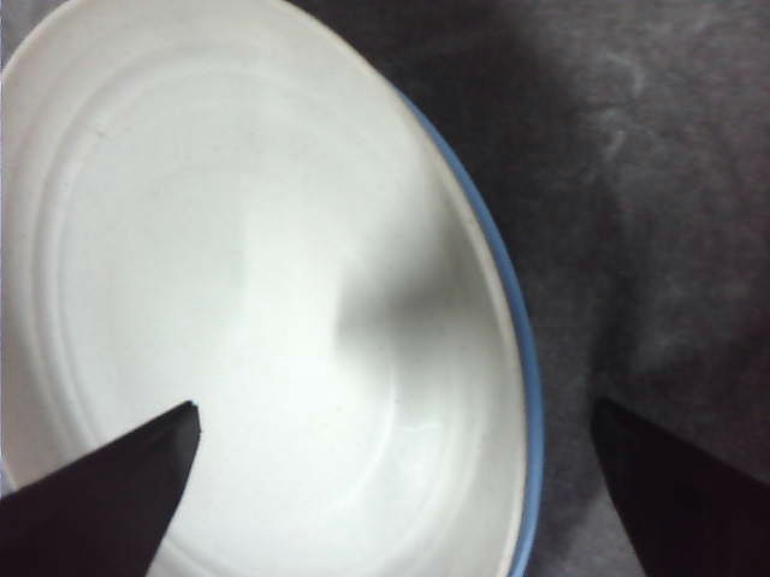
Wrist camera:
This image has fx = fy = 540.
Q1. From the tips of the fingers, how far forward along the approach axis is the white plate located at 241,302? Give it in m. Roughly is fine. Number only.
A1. 0.05

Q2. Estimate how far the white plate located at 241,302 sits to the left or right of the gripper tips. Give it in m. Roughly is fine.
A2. 0.05 to the left

